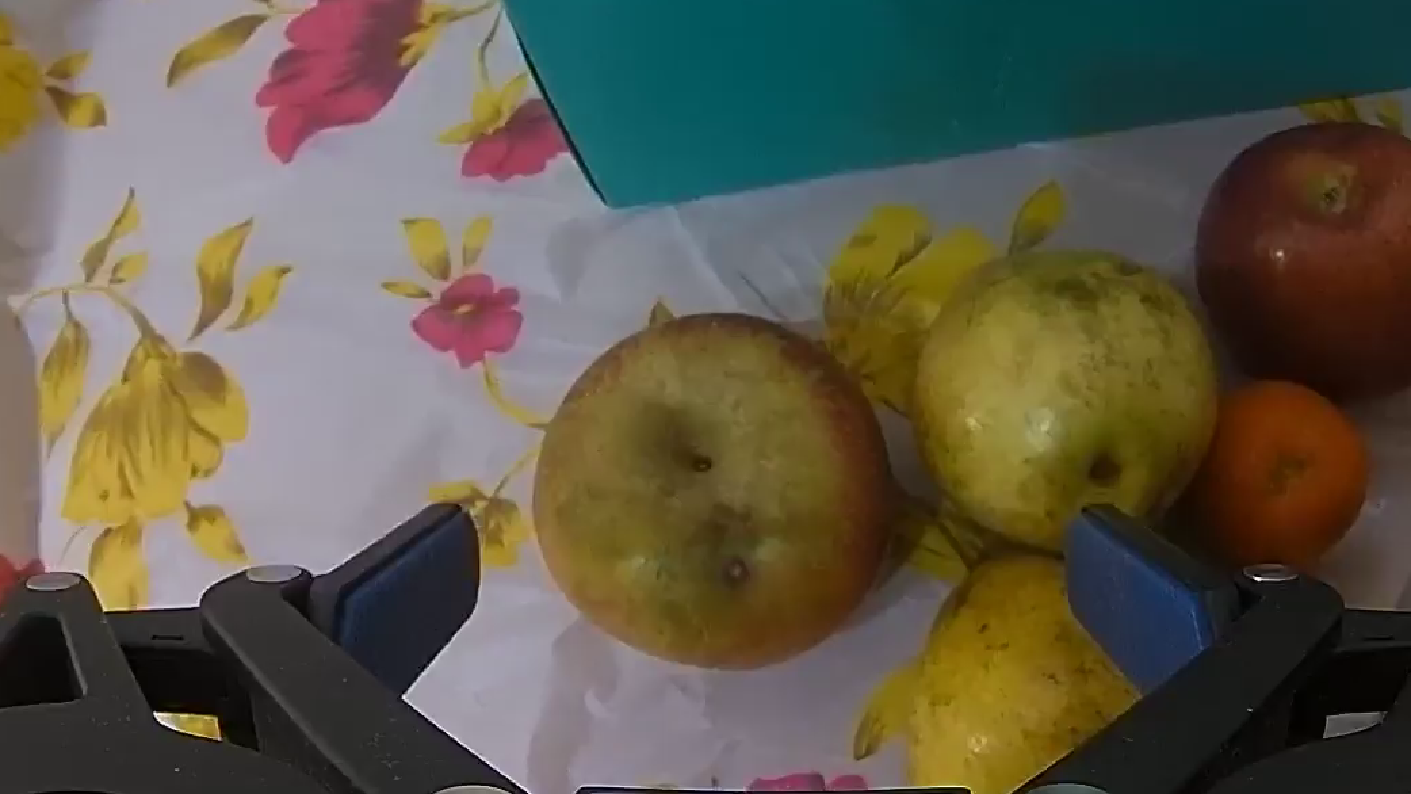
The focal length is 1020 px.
- Suppose the red apple at [1331, 258] is rotated so it points at the yellow-brown apple at [712, 485]. Does it then point left or right in the camera's view?
= left
- If the yellow pear should be pushed toward the yellow-brown apple at [712, 485], do the fingers go on its right or left side in the camera image?
= right
- Suppose the lens faces south horizontally: is the green apple at [1065, 392] more to the west or east of the image centre?
= west
- If the photo is revealed on screen with a downward wipe, which of the red apple at [1331, 258] or the yellow-brown apple at [712, 485] shows up first?
= the red apple
- From the camera's view, the space between the red apple at [1331, 258] and the green apple at [1065, 392] lies on which side of the green apple at [1065, 392], right or left?
= right
- If this photo were flipped upside down, would the yellow-brown apple at [712, 485] appear below the yellow pear?
= yes
